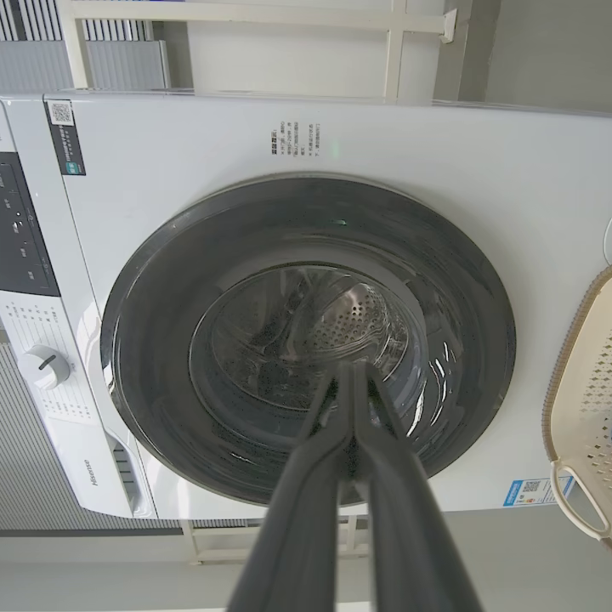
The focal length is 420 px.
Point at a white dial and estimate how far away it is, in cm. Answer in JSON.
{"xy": [44, 366], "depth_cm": 47.7}
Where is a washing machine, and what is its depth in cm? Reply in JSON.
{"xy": [229, 240], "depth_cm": 37.8}
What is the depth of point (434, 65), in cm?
109.4
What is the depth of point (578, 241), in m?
0.448
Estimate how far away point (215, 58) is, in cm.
103.9
